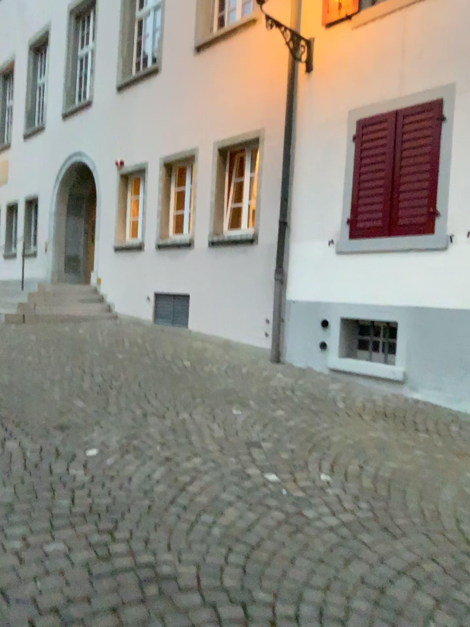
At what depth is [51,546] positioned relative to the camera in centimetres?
236

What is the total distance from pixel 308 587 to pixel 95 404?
10.0 ft

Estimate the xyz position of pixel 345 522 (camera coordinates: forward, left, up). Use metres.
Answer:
(2.85, -0.61, -1.18)

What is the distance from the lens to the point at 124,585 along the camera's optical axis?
2.12 m

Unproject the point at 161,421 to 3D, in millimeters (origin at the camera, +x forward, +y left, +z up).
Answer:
(4426, 618, -977)

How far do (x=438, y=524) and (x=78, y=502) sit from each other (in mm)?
1992

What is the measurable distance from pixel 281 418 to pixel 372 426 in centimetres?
81

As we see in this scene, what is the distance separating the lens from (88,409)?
15.2 feet

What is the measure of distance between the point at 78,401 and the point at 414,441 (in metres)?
3.00

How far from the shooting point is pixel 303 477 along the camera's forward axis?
3.43 meters

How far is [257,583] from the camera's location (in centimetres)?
222

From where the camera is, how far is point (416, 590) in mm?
2268

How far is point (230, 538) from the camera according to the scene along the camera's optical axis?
257cm

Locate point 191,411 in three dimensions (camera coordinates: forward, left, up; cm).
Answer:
(474, 39, -96)

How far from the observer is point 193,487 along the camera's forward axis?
10.3 ft

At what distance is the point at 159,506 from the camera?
2.85 meters
